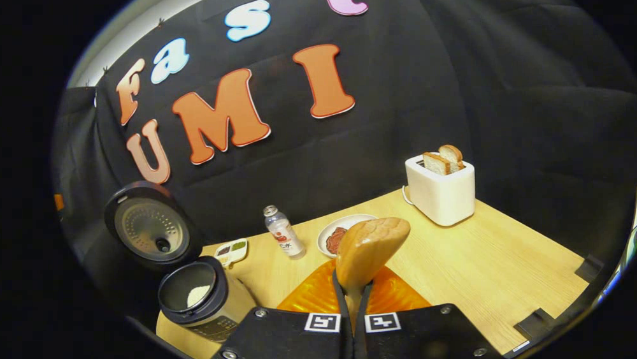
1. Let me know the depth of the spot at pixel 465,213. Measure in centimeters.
41.7 cm
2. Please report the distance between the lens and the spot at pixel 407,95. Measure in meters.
0.686 m
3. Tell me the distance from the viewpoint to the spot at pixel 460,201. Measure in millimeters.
404 mm
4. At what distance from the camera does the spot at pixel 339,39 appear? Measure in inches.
23.4 in
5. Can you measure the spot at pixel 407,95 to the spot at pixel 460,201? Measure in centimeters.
52.3 cm
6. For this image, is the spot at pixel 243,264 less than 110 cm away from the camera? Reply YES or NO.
YES
